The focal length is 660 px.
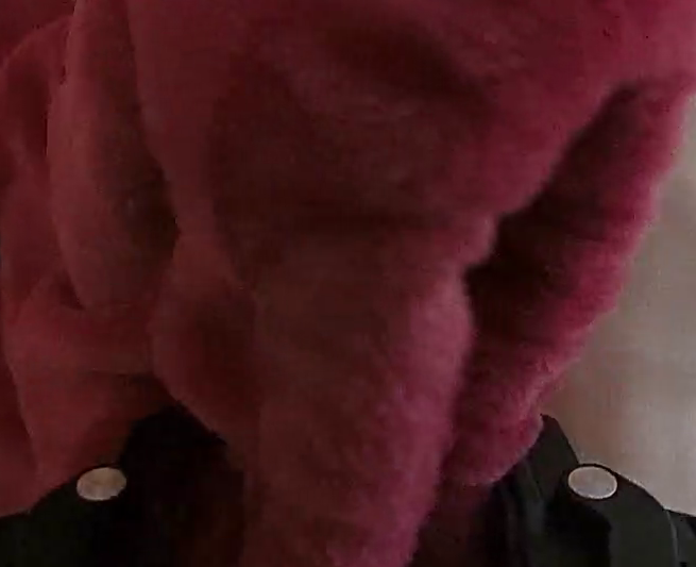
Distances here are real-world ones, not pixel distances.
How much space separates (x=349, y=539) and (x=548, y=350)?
1.41 inches

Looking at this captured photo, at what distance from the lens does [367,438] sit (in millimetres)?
73

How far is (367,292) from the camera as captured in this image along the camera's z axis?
0.071m

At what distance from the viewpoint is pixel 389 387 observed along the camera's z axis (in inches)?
2.85

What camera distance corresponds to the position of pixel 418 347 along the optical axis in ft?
0.237

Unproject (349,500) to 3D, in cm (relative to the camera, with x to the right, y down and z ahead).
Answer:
(0.0, 2.5, 7.3)

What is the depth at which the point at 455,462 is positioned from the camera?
8.9 cm

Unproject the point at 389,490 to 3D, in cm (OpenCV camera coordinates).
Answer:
(0.5, 2.4, 7.4)

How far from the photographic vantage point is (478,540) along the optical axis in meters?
0.088

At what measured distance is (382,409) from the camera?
73mm

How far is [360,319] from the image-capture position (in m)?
0.072

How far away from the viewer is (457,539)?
0.289 ft

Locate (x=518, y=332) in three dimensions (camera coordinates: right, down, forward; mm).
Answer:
(22, 7, 85)
